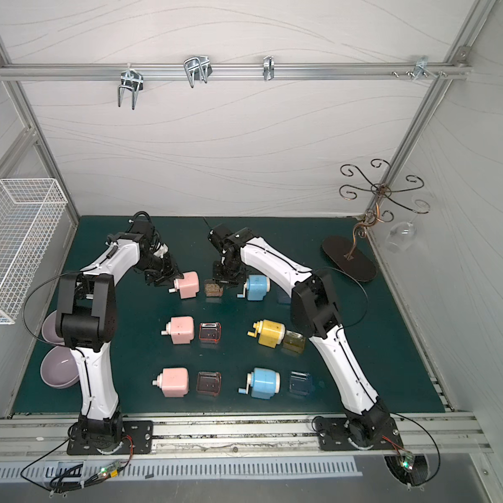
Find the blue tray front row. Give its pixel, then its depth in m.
(299, 383), 0.838 m
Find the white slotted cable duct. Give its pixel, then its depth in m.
(274, 468), 0.712 m
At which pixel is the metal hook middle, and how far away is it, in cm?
(196, 68), 78.4 cm
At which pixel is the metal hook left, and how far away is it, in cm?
(131, 80), 79.8 cm
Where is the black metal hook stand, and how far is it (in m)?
(355, 262), 1.077 m
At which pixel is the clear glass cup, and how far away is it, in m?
(400, 235), 0.895 m
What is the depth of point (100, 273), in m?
0.572
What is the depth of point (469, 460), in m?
0.732
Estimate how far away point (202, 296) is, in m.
1.016
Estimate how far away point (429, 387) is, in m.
0.835
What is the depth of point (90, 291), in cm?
58.3
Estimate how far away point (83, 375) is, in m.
0.589
